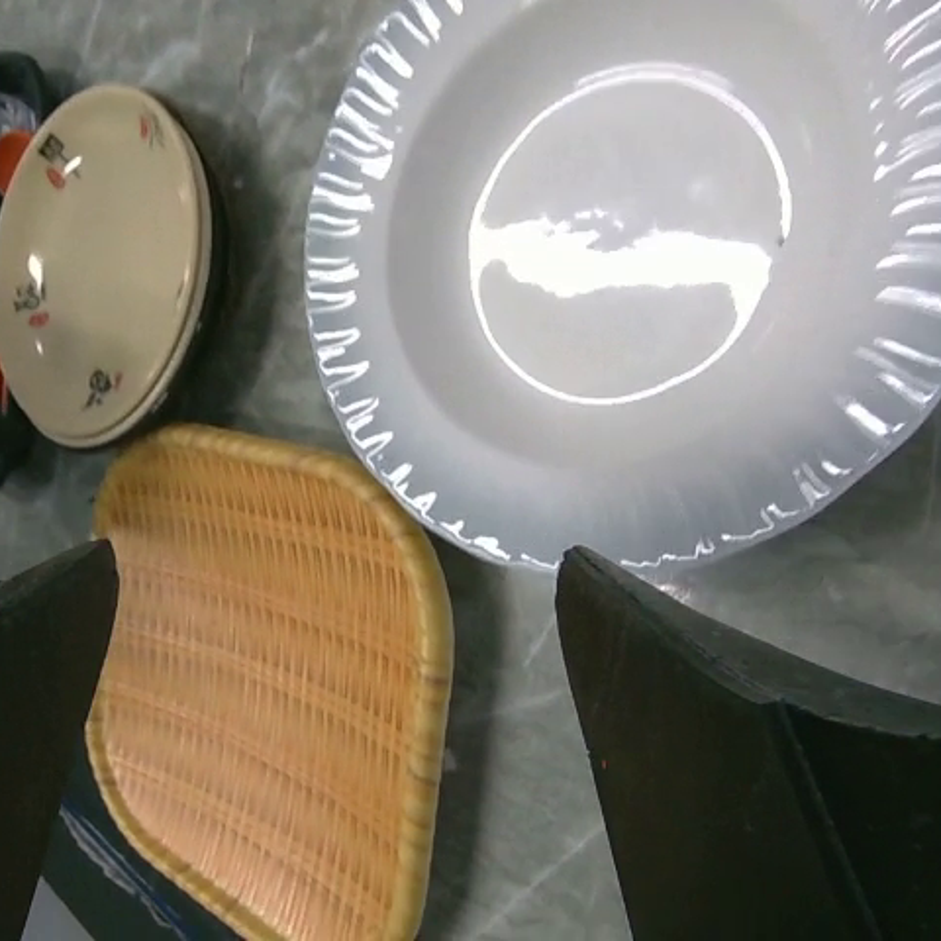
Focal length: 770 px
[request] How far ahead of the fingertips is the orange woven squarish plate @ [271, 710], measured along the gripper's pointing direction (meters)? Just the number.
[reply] 0.043
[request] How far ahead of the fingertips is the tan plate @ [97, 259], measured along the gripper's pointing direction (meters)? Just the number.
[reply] 0.219
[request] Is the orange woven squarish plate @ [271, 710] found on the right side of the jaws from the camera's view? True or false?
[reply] false
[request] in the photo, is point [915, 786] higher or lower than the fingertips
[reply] lower
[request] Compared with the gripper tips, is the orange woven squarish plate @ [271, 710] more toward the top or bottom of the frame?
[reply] bottom
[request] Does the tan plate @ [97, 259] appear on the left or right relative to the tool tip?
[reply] left
